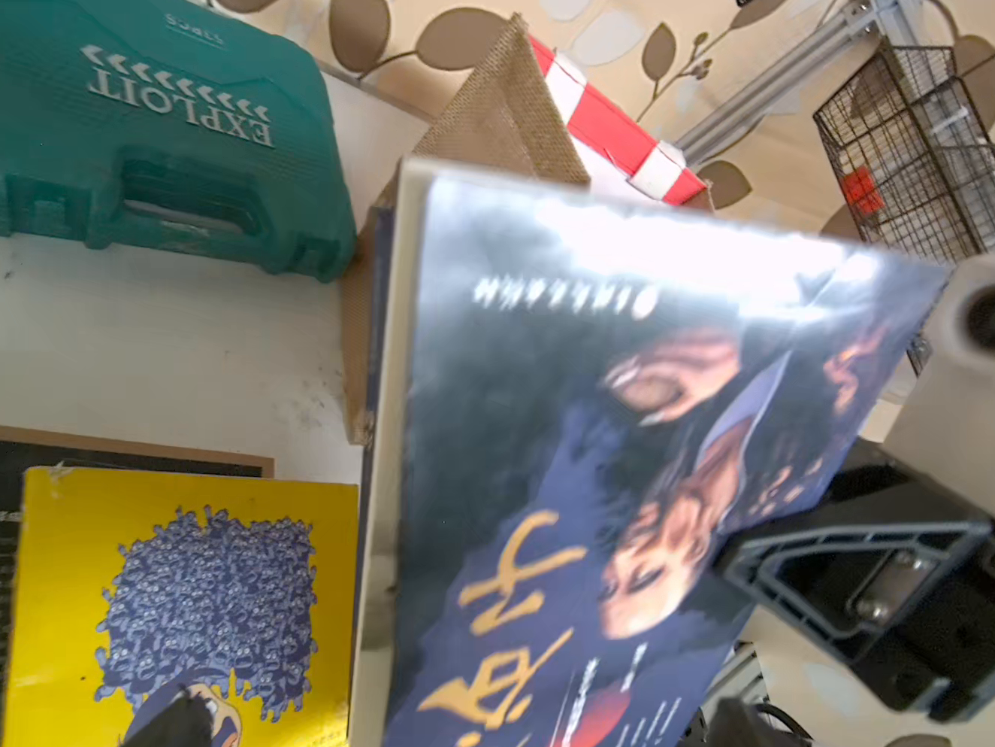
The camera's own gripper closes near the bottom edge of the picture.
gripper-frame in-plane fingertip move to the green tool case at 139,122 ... left: 21 centimetres and up: 11 centimetres
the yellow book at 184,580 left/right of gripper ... left
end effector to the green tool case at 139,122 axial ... 32 centimetres
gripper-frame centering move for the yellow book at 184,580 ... left: 12 centimetres and down: 6 centimetres
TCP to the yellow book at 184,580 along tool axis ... 10 centimetres
